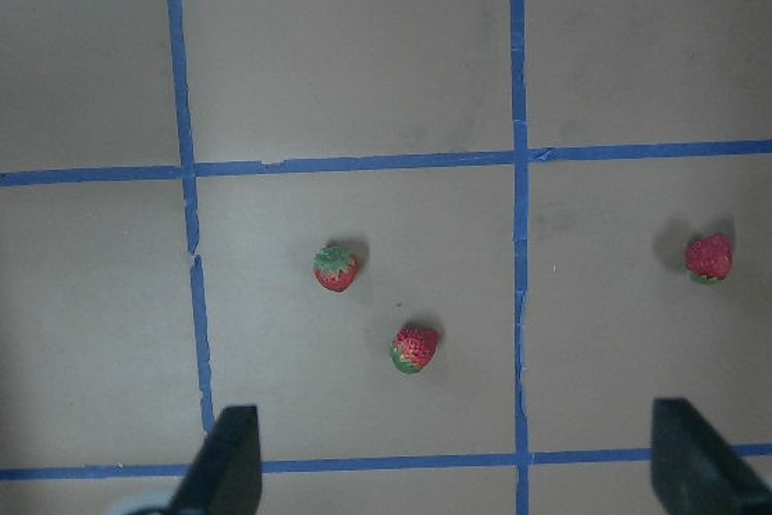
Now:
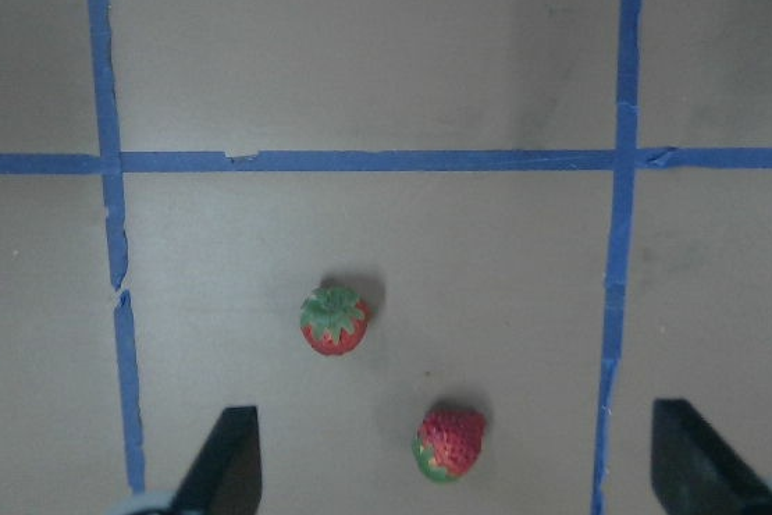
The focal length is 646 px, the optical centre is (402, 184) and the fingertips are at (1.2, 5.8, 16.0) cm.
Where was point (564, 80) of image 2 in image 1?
[478, 106]
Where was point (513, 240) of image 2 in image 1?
[451, 212]
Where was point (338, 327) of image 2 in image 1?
[338, 269]
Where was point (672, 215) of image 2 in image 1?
[554, 192]
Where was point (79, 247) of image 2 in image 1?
[167, 227]
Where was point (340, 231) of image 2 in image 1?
[337, 210]
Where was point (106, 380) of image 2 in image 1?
[185, 317]
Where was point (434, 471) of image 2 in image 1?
[405, 368]
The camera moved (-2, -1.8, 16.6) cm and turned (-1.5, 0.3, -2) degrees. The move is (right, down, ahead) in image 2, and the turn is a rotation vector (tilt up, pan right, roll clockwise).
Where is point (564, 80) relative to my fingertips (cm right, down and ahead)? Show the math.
Same point in image 1: (478, 106)
Lens distortion: small
Without the rotation = (478, 106) rotated by (1.5, -0.3, 2) degrees = (478, 91)
Shift in x = 478 − 564 = -86 px
Pixels from centre = 478 − 402 = 76 px
Depth = (focal length × move right − pixels from centre × move ahead) ÷ shift = (646 × (-2) − 76 × 16.6) ÷ (-86) = (-1292 − 1261.6) ÷ (-86) = -2553.6 ÷ (-86) = 29.7 cm
Right of the camera = (x − centre x) × depth ÷ focal length = (564 − 402) × 29.7 ÷ 646 = 7.4 cm
Down from the camera = (y − centre y) × depth ÷ focal length = (80 − 184) × 29.7 ÷ 646 = -4.8 cm
Offset = (right, down, depth) − fingertips = (7.4, -4.8, 29.7) − (1.2, 5.8, 16.0) = (6.2, -10.6, 13.7) cm
If I closed now, would that point be between the fingertips? no
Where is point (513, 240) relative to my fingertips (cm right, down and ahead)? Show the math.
Same point in image 1: (451, 212)
Lens distortion: small
Without the rotation = (451, 212) rotated by (1.5, -0.3, 2) degrees = (447, 197)
Shift in x = 447 − 513 = -66 px
Pixels from centre = 447 − 402 = 45 px
Depth = (focal length × move right − pixels from centre × move ahead) ÷ shift = (646 × (-2) − 45 × 16.6) ÷ (-66) = (-1292 − 747) ÷ (-66) = -2039 ÷ (-66) = 30.9 cm
Right of the camera = (x − centre x) × depth ÷ focal length = (513 − 402) × 30.9 ÷ 646 = 5.3 cm
Down from the camera = (y − centre y) × depth ÷ focal length = (240 − 184) × 30.9 ÷ 646 = 2.7 cm
Offset = (right, down, depth) − fingertips = (5.3, 2.7, 30.9) − (1.2, 5.8, 16.0) = (4.1, -3.1, 14.9) cm
If I closed now, would that point be between the fingertips? no
